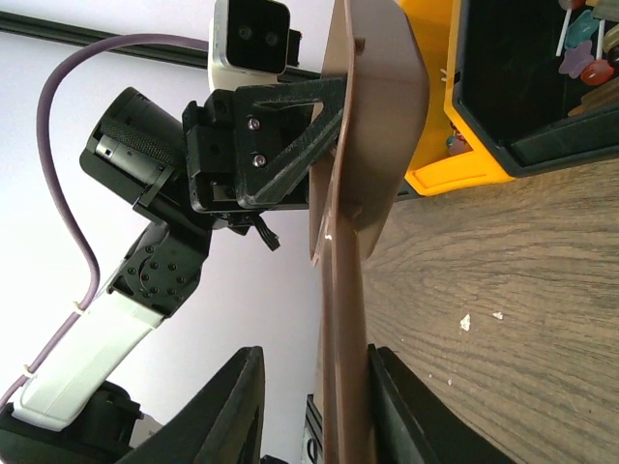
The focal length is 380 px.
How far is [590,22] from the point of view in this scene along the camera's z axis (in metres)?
0.231

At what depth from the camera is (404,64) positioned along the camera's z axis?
10.3cm

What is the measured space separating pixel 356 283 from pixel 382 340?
0.432 meters

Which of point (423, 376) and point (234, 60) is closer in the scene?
point (234, 60)

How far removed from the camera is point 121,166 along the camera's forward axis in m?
0.273

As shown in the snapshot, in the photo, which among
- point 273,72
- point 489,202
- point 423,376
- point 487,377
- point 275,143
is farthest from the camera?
point 423,376

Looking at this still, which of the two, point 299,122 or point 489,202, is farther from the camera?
point 489,202

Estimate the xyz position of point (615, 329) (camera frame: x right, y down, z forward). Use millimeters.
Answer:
(168, 53, 204)

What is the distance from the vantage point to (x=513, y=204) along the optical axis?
29.0 centimetres

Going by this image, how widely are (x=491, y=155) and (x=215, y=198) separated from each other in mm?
180

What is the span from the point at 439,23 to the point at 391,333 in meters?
0.348

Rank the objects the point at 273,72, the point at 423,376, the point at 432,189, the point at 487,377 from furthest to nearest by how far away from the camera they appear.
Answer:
the point at 423,376 > the point at 432,189 > the point at 487,377 > the point at 273,72

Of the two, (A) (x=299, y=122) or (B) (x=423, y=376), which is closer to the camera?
(A) (x=299, y=122)

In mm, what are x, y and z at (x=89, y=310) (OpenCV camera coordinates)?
(-192, 69, 329)

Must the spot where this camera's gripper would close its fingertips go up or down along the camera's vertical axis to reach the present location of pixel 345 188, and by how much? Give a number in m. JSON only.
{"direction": "up", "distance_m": 0.047}

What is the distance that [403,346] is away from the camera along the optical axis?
43.9 cm

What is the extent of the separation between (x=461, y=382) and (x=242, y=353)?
0.990ft

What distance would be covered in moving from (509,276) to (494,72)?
0.485ft

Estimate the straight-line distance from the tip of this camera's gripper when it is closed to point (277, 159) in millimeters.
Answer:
125

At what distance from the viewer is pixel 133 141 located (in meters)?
0.264

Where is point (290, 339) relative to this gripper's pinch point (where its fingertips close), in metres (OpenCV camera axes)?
(-0.040, 0.210, 0.760)

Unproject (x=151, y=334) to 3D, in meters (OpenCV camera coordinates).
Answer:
(-0.331, 0.218, 0.794)

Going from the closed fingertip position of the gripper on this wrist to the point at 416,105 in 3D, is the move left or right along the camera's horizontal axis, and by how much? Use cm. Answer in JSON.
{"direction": "right", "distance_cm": 2.9}

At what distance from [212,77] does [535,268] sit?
254 millimetres

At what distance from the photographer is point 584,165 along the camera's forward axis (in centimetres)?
23.3

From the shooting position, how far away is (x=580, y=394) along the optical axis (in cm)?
22.0

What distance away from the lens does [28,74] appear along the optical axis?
77.2cm
